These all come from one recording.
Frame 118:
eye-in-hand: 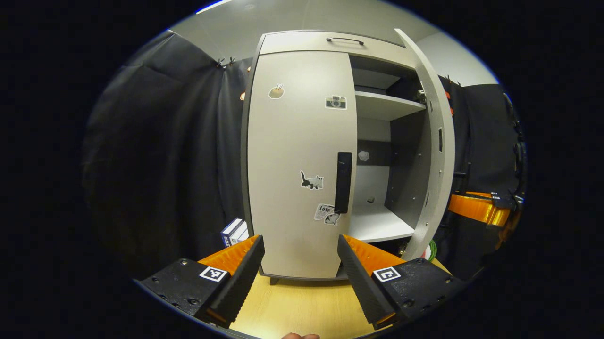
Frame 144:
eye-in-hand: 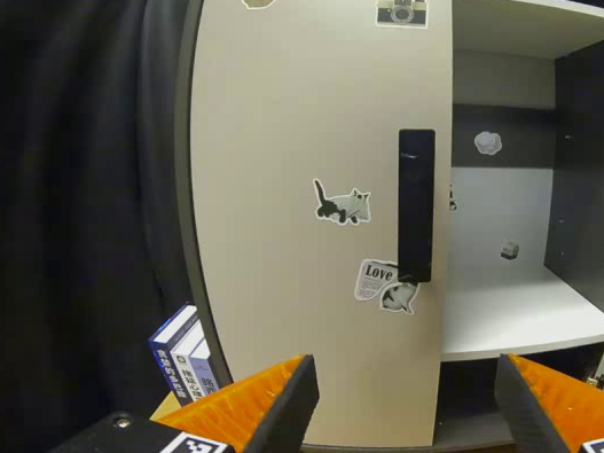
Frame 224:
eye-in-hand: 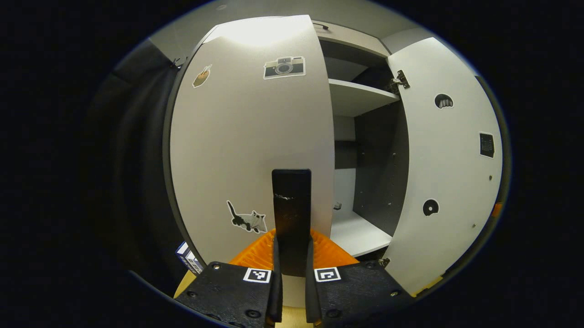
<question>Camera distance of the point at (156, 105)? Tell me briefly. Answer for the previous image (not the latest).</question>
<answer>About 79.6 centimeters.</answer>
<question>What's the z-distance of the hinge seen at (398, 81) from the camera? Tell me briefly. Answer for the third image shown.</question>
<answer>About 23.3 centimeters.</answer>
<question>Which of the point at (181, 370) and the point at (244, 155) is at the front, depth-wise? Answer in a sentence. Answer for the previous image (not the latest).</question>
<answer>The point at (244, 155) is the nearer one.</answer>
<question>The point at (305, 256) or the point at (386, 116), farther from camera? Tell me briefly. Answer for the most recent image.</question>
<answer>Looks like the point at (386, 116).</answer>
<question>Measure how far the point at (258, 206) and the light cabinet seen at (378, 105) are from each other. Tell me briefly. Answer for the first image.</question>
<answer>Approximately 48.0 centimeters.</answer>
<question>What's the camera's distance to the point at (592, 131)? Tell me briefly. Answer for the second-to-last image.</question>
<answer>Depth: 38.0 centimeters.</answer>
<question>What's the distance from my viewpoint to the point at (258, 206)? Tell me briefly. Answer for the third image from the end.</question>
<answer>Depth: 35.4 centimeters.</answer>
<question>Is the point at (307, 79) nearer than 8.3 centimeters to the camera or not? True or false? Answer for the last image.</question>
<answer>False.</answer>
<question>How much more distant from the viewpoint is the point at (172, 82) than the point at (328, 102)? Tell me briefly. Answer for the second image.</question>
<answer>46.8 centimeters behind.</answer>
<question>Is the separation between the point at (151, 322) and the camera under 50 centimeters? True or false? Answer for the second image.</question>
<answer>False.</answer>
